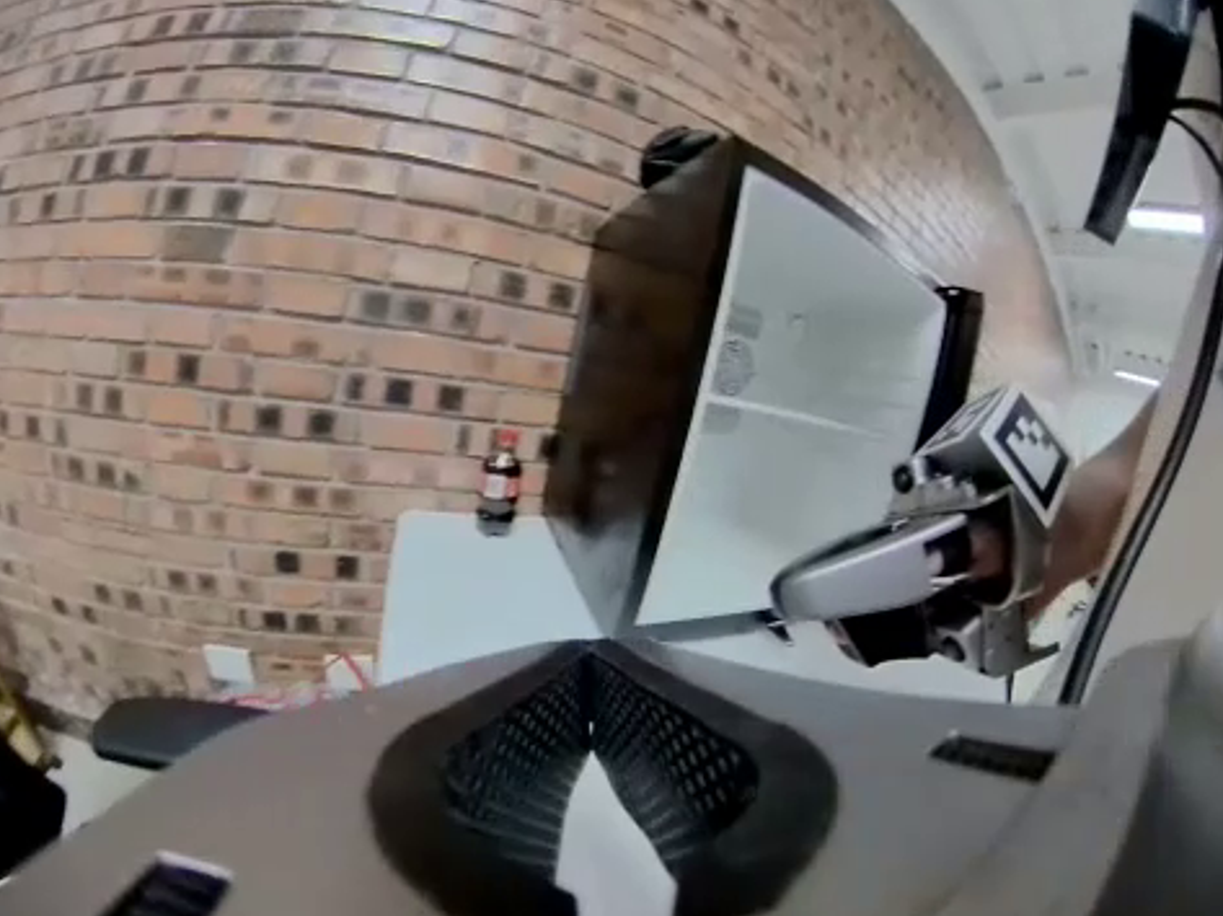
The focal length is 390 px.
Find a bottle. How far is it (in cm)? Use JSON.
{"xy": [500, 485], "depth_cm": 52.3}
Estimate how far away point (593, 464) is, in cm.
44.8
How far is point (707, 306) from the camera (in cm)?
28.3
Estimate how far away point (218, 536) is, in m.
0.49
